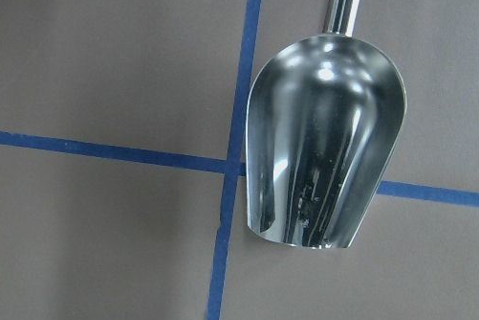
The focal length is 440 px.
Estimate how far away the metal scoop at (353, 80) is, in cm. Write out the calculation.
True size: about 8.5 cm
Edges: (272, 57), (405, 96)
Size in the image = sqrt((405 - 272)^2 + (96 - 57)^2) = 139 px
Distance from the camera = focal length * true size / size in the image = 440 * 8.5 / 139 = 26.9 cm
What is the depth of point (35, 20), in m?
0.340
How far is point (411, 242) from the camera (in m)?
0.314
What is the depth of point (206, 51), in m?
0.328
